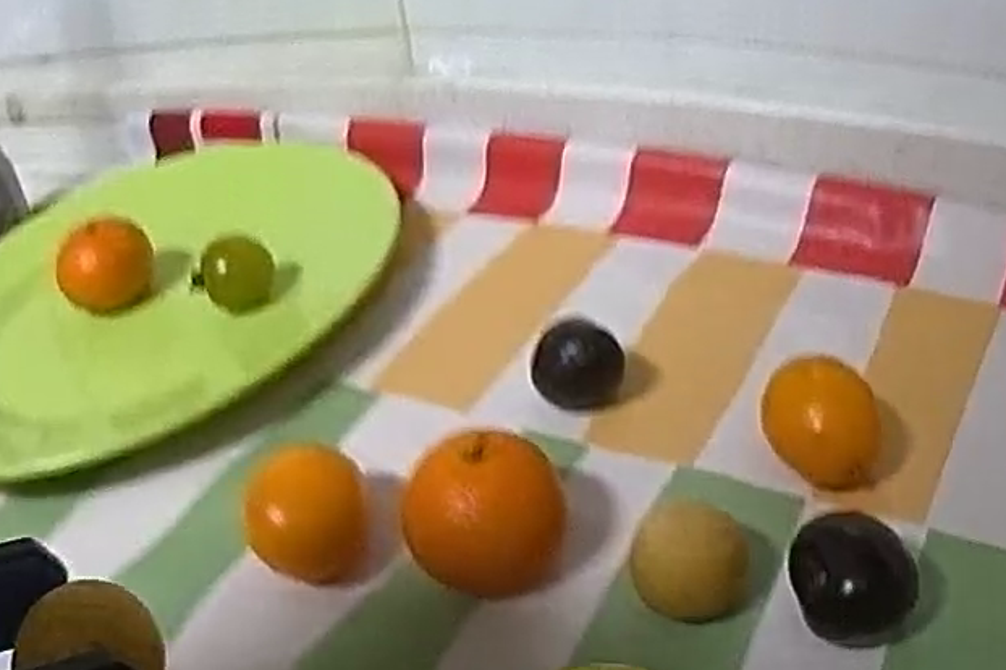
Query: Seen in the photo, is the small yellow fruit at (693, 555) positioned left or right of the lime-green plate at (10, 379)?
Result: Right.
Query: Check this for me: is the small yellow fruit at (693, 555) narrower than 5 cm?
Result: Yes.
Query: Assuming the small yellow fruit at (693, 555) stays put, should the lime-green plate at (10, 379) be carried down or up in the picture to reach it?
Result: Down.
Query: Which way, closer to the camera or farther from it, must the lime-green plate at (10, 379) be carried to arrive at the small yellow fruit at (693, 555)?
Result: Closer.
